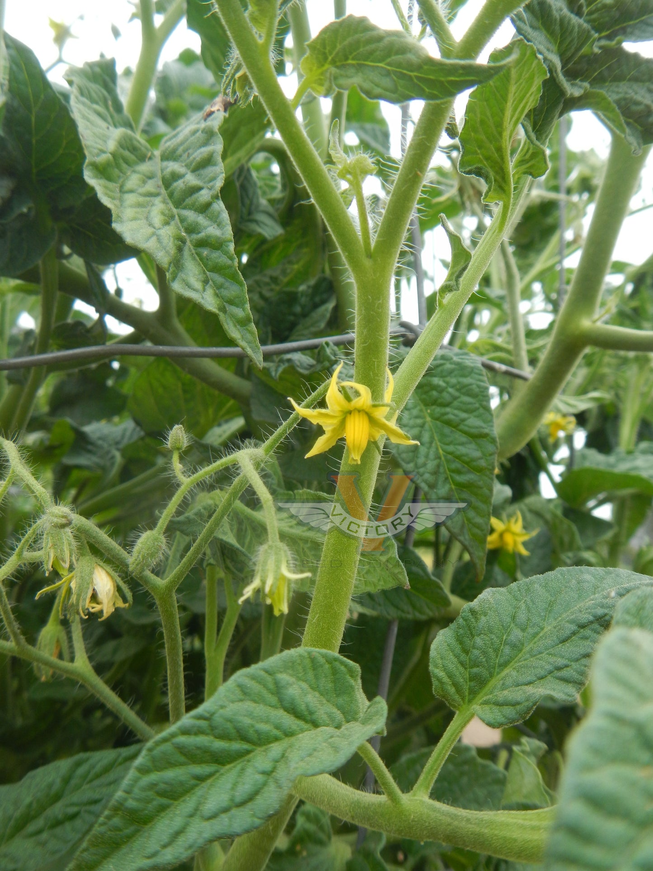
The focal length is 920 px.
1. gripper aperture needed for the flower bud at (273, 576)?
0.4 inches
2. Please report the distance between the lens and the hairy green stem at (433, 819).
6.7 inches
3. how wide the yellow tomato flower at (353, 419) is?
1.0 inches
4. Okay, and how long is the green leaflet at (165, 199)?
2.9 inches
5. Range to the flower bud at (273, 576)?
6.8 inches
